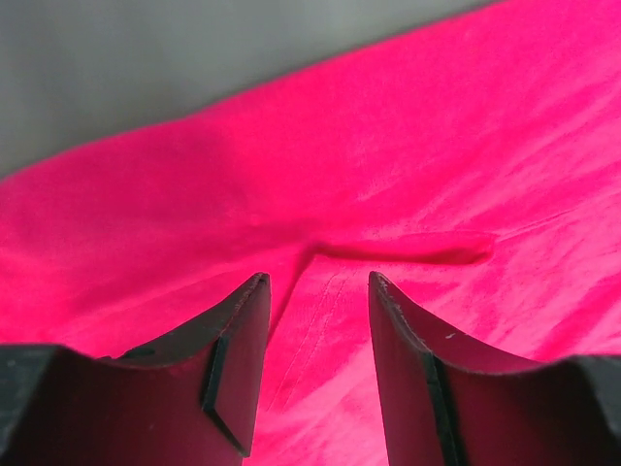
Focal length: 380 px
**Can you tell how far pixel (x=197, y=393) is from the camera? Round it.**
0.07 metres

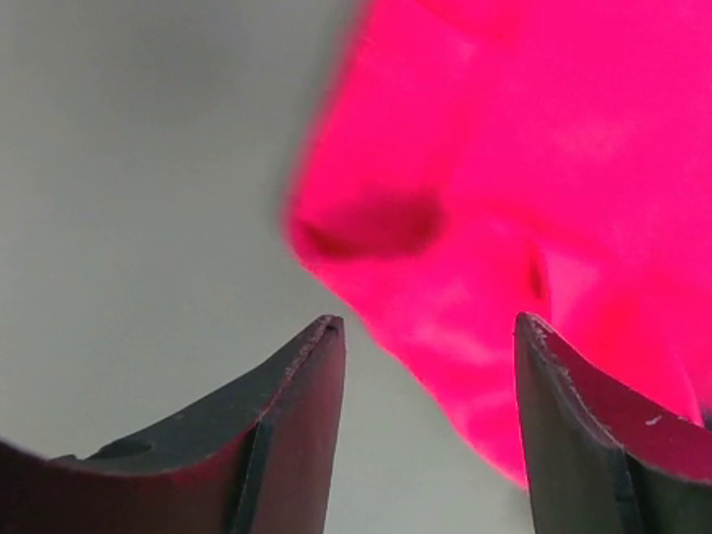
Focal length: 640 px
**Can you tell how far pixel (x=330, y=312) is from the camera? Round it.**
0.24 metres

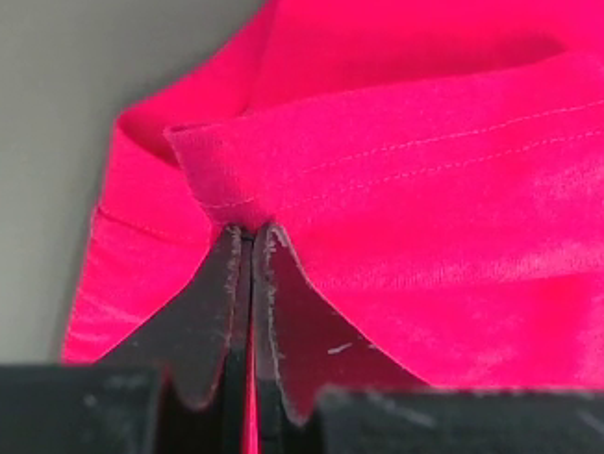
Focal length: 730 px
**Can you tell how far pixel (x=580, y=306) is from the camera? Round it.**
0.22 metres

